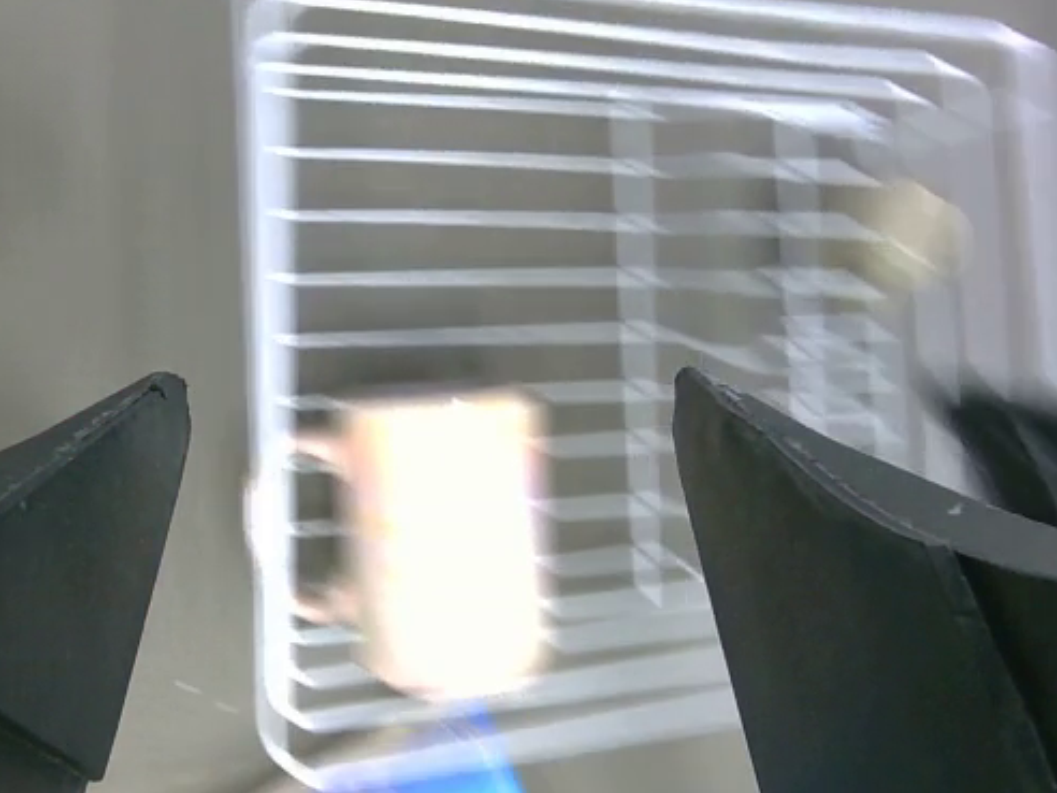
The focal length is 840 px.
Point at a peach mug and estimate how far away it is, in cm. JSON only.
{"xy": [443, 540], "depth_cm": 32.8}
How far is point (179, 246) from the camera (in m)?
0.405
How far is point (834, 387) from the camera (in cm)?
51.2
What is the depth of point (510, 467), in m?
0.336
